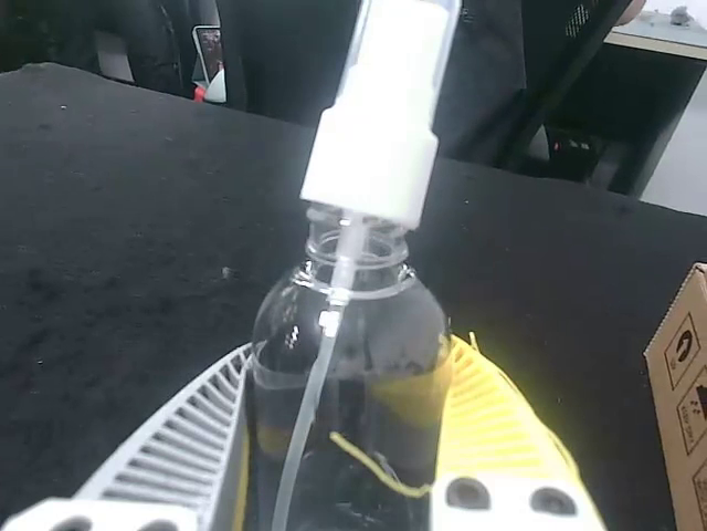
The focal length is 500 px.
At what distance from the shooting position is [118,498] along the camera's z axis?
77 mm

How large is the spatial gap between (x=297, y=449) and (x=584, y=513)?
0.165ft

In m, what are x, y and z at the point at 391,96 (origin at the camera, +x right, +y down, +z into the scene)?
(0.009, -0.027, 0.085)

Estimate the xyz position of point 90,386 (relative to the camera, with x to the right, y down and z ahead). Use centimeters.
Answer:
(-9.5, 4.9, 19.1)

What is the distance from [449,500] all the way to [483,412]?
0.026 meters

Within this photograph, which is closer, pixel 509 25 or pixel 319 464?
pixel 319 464

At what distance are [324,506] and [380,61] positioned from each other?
84mm

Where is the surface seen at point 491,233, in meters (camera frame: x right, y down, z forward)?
(0.098, -0.016, 0.329)

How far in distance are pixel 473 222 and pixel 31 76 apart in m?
0.416

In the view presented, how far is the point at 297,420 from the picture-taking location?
9.6 centimetres

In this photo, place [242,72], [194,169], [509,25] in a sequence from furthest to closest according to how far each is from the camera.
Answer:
[242,72] → [509,25] → [194,169]

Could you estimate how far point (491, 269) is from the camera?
0.295 metres

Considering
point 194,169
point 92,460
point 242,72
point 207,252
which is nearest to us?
point 92,460

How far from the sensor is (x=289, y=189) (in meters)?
0.344

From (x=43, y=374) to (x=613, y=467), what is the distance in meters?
0.222

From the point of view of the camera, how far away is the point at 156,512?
7.0cm

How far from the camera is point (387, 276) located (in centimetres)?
9.5

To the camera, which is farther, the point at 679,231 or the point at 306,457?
the point at 679,231

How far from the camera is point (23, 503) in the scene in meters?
0.153

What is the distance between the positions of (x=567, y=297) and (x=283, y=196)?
0.184 meters

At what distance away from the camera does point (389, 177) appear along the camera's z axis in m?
0.085

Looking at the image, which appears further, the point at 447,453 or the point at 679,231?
the point at 679,231

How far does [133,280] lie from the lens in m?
0.246
